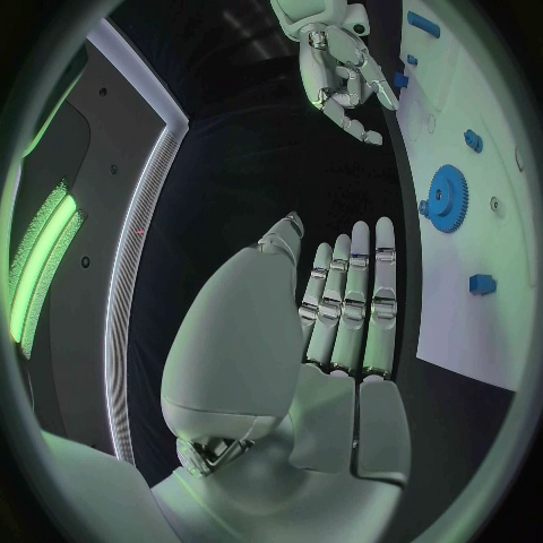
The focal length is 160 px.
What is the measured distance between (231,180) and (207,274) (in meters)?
0.447

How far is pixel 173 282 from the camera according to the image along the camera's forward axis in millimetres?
772

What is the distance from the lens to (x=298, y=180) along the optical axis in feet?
2.182

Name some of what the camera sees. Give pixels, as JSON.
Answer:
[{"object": "gear", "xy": [447, 198]}, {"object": "board", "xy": [475, 328]}]

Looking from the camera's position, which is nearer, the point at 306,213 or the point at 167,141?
the point at 306,213

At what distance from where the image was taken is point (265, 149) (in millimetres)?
781

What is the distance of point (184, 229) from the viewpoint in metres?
0.836

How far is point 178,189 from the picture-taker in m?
0.973

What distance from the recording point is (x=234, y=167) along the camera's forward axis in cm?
82.3

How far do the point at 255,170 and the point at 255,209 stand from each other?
0.711 feet

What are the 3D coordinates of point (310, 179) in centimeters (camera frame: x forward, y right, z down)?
(63.1, 16.2, -33.3)

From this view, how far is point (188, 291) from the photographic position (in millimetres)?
727

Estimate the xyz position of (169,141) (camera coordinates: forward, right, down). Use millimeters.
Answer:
(1080, -1023, -1016)

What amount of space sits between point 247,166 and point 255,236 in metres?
0.380

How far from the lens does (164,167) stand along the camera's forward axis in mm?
1076

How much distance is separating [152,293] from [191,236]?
0.424m

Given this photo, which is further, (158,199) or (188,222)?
(158,199)
